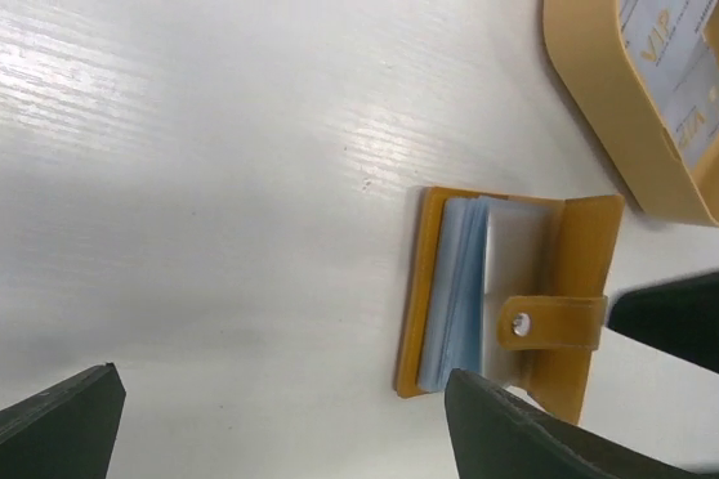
What distance along the pointing axis separates the jaws from the card holder at (x=550, y=322)? ~6.0 centimeters
Distance between end-effector fingertips and the tan tray at (x=718, y=189)? ~33.9 centimeters
Relative to the gripper, how far over to the left or right is the card holder at (x=550, y=322)? 10.4 centimeters right
